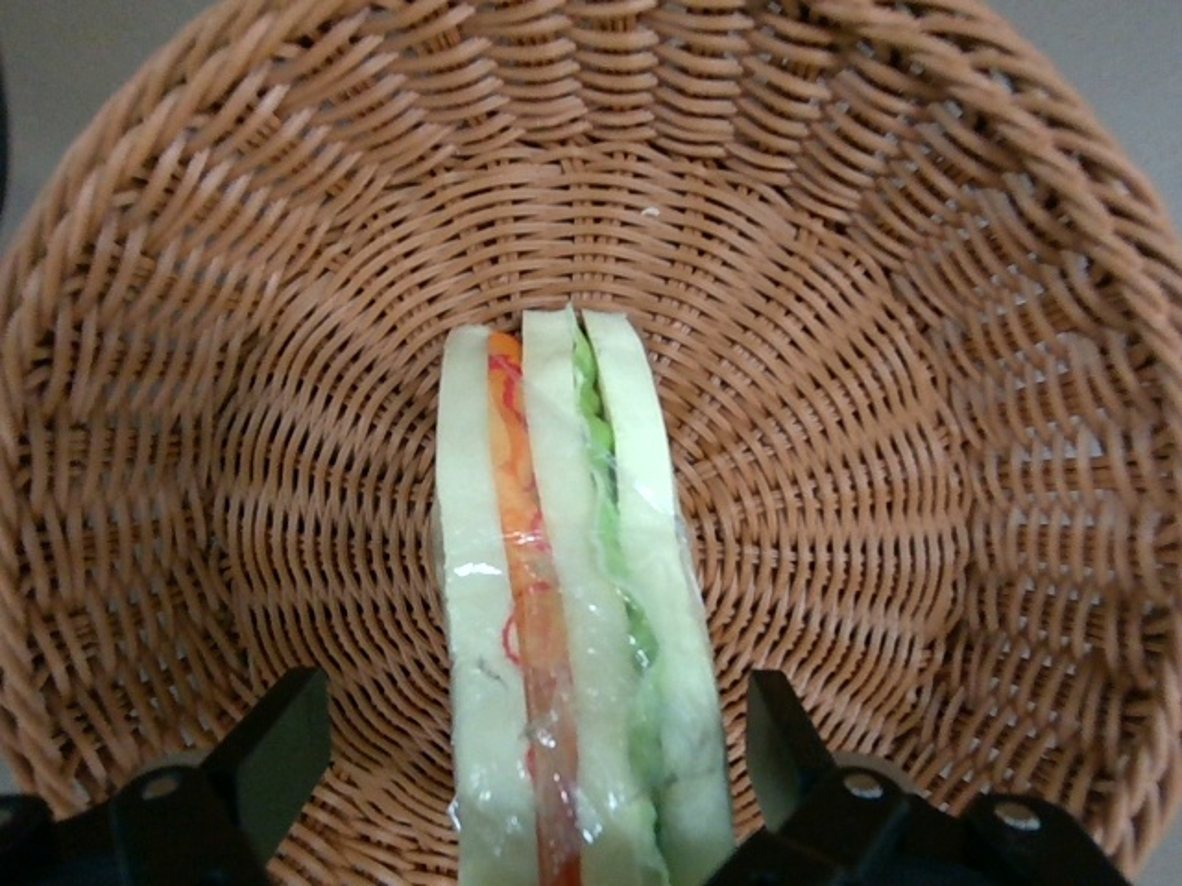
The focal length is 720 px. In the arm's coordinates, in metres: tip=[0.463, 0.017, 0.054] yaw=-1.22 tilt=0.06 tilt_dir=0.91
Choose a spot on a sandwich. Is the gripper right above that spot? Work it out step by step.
Sandwich: at (564, 685)
Going straight down, the gripper lands at: (542, 681)
Gap right in the picture ~ 0.007 m
Gap up in the picture ~ 0.016 m
Picture right, in the arm's axes = (cos(yaw), sin(yaw)) = (cos(-1.22), sin(-1.22)) = (0.344, -0.939)
Picture up, in the arm's axes = (-sin(yaw), cos(yaw)) = (0.939, 0.344)
Move = gap right * picture right + gap up * picture up = 0.007 * (0.344, -0.939) + 0.016 * (0.939, 0.344) = (0.017, -0.001) m
New position = tip + move = (0.463, 0.017) + (0.017, -0.001) = (0.480, 0.016) m
Distance to move = sqrt(0.017**2 + (-0.001)**2) = 0.017 m
Lined up (within 0.02 m)? 0.017 < 0.02, so yes
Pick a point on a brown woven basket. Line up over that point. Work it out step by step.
Brown woven basket: at (222, 370)
Going straight down, the gripper lands at: (542, 681)
Gap right in the picture ~ -0.094 m
Gap up in the picture ~ 0.072 m
Picture right, in the arm's axes = (cos(yaw), sin(yaw)) = (cos(-1.22), sin(-1.22)) = (0.344, -0.939)
Picture up, in the arm's axes = (-sin(yaw), cos(yaw)) = (0.939, 0.344)
Move = gap right * picture right + gap up * picture up = -0.094 * (0.344, -0.939) + 0.072 * (0.939, 0.344) = (0.035, 0.113) m
New position = tip + move = (0.463, 0.017) + (0.035, 0.113) = (0.498, 0.130) m
Distance to move = sqrt(0.035**2 + 0.113**2) = 0.118 m
Already lined up (within 0.02 m)? 0.118 >= 0.02, so no
